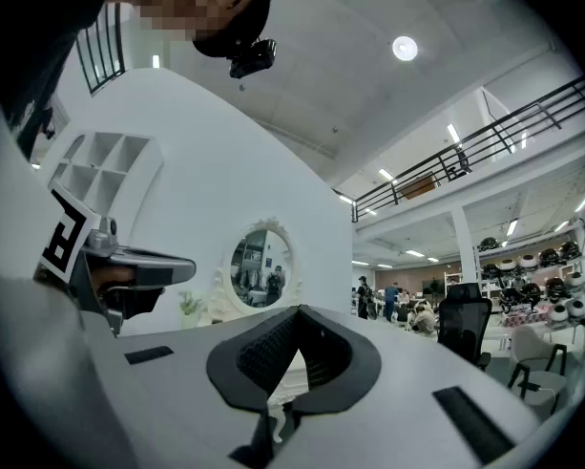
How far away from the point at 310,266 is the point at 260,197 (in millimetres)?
675

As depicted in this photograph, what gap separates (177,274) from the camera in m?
0.143

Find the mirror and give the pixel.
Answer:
(258, 271)

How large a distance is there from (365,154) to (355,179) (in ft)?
4.048

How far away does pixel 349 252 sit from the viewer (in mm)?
1402

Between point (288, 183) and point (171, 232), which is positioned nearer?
point (171, 232)

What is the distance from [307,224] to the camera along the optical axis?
47.85 inches

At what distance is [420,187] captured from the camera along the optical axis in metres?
2.294

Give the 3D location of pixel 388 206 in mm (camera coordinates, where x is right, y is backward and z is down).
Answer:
(2257, -2966, -661)

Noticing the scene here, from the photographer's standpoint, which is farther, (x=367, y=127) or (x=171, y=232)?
(x=367, y=127)

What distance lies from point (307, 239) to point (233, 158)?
0.904 metres

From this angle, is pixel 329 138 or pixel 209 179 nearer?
pixel 209 179

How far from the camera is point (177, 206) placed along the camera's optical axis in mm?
778

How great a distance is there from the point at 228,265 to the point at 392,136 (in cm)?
472.8

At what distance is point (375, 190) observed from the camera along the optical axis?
11.371ft

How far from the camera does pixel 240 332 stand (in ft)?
0.227

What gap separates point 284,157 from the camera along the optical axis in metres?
1.314

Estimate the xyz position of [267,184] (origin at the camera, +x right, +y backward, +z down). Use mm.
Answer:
(-203, -1133, -404)
